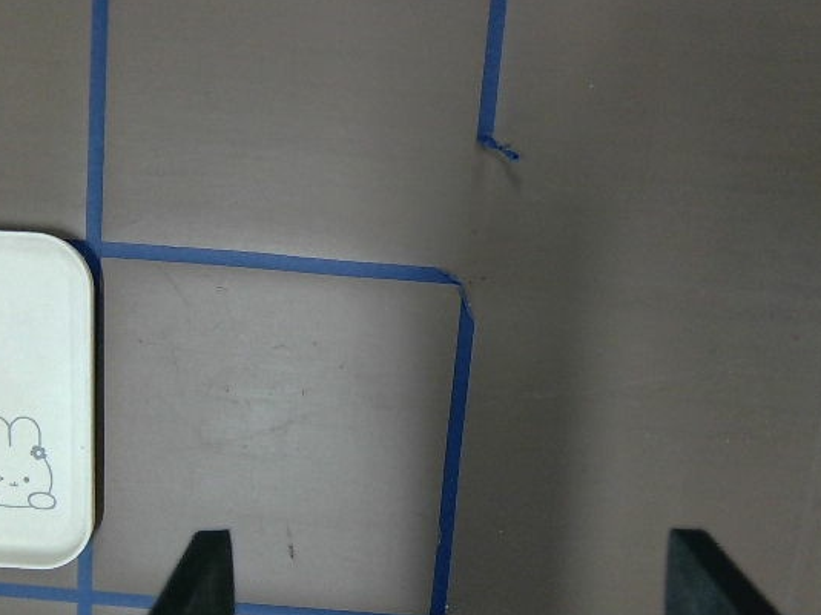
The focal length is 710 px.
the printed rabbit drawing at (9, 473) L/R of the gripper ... left
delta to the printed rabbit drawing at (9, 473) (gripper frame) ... 0.275 m to the left / 0.101 m down / 0.301 m forward
